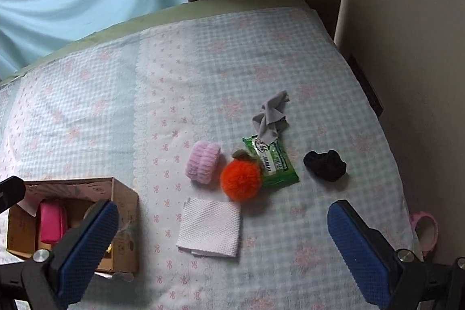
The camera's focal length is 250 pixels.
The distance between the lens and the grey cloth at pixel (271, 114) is 481 millimetres.
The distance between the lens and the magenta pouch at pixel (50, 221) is 434 millimetres.
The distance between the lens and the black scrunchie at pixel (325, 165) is 413 millimetres.
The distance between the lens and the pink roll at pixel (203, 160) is 456 millimetres.
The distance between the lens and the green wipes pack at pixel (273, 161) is 442 millimetres.
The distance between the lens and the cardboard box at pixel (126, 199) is 437 millimetres.
